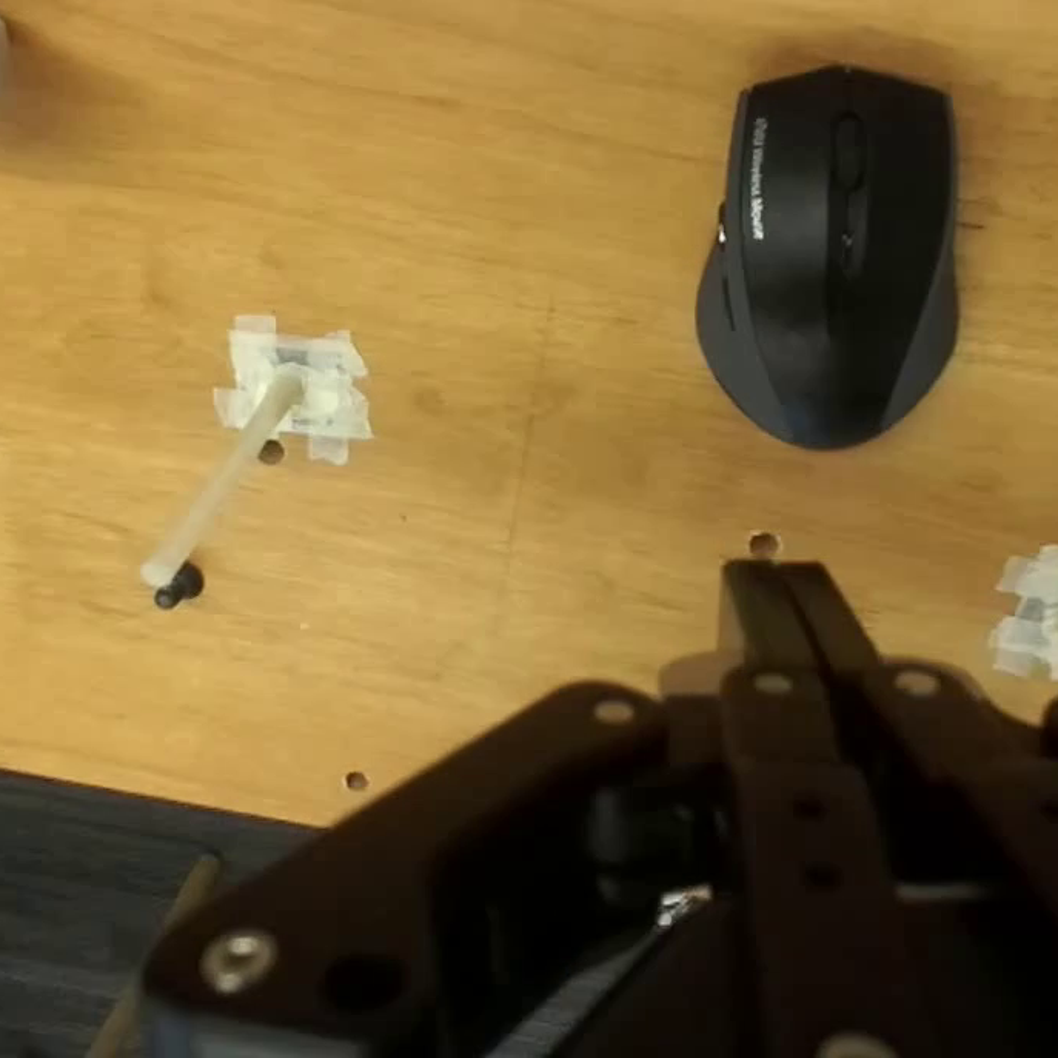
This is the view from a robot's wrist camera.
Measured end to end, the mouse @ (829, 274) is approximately 103 mm.
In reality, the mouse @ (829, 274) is 63 mm wide.
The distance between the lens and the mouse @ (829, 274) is 296 mm.
